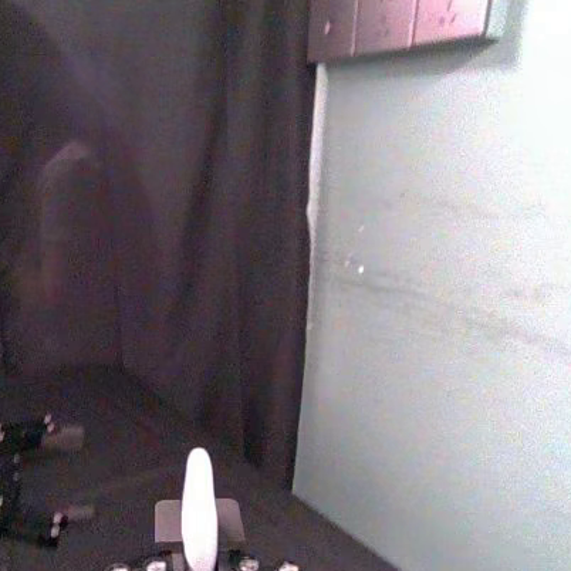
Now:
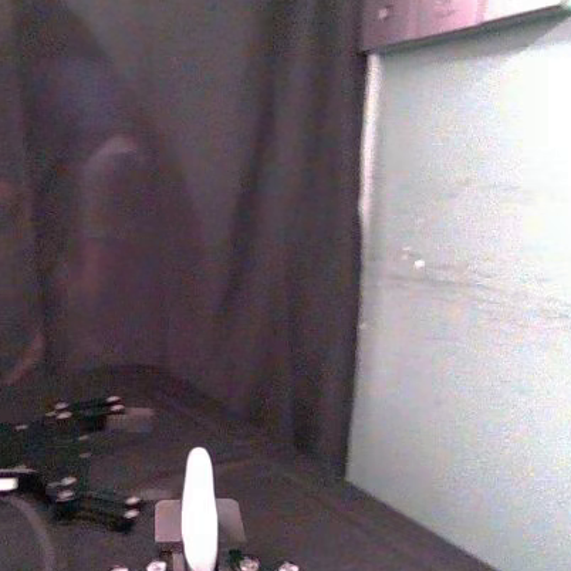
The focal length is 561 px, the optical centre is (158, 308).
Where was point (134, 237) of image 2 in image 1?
[88, 243]
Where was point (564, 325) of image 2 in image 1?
[485, 334]
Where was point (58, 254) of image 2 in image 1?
[14, 260]
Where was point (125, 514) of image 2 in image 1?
[51, 532]
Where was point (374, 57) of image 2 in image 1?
[320, 68]
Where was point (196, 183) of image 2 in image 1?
[149, 190]
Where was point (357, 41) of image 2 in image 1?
[304, 54]
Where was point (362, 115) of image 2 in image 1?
[309, 125]
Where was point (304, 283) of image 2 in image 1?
[254, 286]
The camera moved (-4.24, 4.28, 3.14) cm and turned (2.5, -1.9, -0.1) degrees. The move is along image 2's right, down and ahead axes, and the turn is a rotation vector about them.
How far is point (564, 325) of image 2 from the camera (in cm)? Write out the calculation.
In image 1: (485, 334)
Lens distortion: small
Corrected for the turn = (485, 334) rotated by (-2.5, 1.9, 0.1) degrees = (511, 360)
Shift in x = 511 - 564 = -53 px
Pixels from centre = 511 - 158 = 353 px
Depth = (focal length * move right - pixels from centre * move ahead) / shift = (561 * (-4.24) - 353 * 3.14) / (-53) = (-2378.64 - 1108.42) / (-53) = -3487.06 / (-53) = 65.8 cm
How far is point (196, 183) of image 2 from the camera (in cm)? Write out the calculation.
In image 1: (149, 190)
Lens distortion: small
Corrected for the turn = (149, 190) rotated by (-2.5, 1.9, 0.1) degrees = (168, 215)
Shift in y = 215 - 183 = 32 px
Pixels from centre = 215 - 308 = -93 px
Depth = (focal length * move down - pixels from centre * move ahead) / shift = (561 * 4.28 - (-93) * 3.14) / 32 = (2401.08 - (-292.02)) / 32 = 2693.1 / 32 = 84.2 cm
